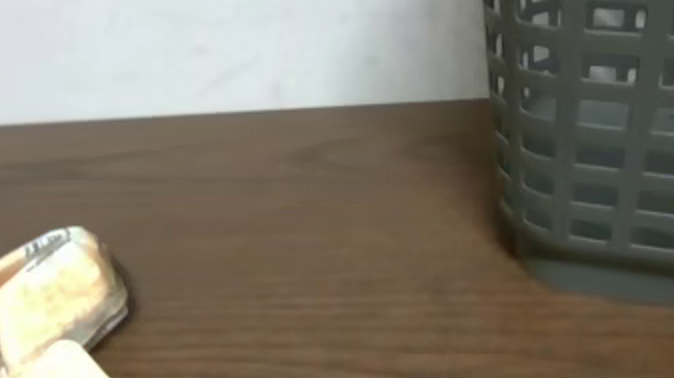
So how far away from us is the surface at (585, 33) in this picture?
10.7 inches
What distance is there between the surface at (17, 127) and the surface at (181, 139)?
6.5 inches
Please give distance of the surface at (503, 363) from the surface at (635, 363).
2.7 inches
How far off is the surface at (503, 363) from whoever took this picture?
12.8 inches
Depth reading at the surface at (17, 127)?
25.1 inches
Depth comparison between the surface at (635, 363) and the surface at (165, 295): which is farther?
the surface at (165, 295)
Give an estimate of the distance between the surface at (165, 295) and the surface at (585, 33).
11.0 inches
